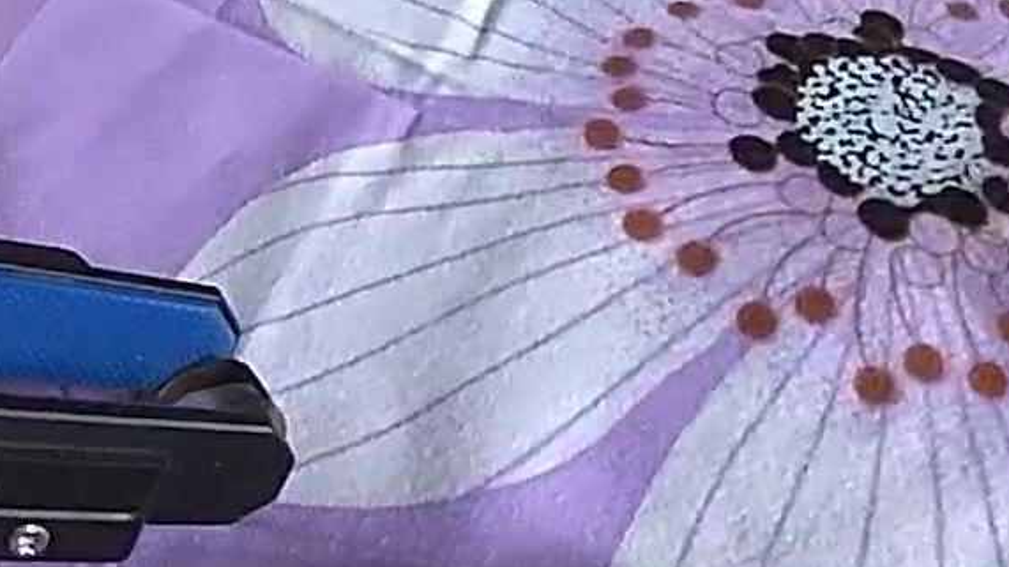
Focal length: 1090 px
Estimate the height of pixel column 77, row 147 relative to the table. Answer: Relative to the table, the height of pixel column 77, row 147 is 0.0 cm.
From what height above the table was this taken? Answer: The lens's height over the table is 12.8 cm.
